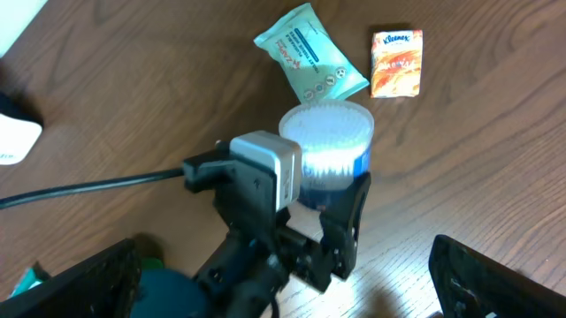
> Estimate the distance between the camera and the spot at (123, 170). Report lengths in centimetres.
43.9 centimetres.
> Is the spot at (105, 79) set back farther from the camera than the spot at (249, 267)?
Yes.
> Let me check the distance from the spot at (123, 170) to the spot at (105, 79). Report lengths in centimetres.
14.2 centimetres.
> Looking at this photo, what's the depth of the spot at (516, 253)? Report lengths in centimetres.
33.5 centimetres.
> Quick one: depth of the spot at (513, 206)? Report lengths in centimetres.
33.3 centimetres.
